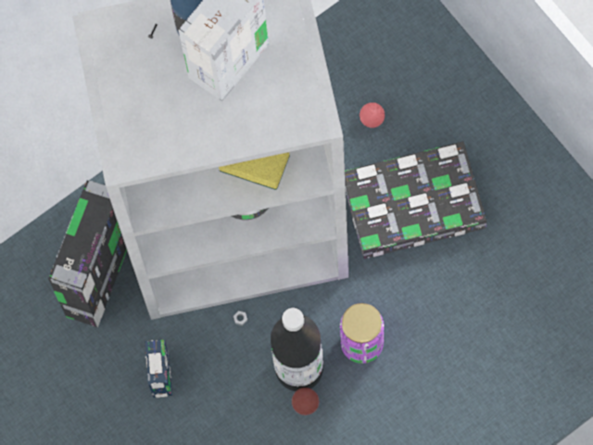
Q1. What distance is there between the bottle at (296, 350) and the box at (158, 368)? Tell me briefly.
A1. Roughly 25 cm in a straight line.

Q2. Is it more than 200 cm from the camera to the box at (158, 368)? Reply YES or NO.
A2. YES.

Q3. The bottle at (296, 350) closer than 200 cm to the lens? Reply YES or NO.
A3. NO.

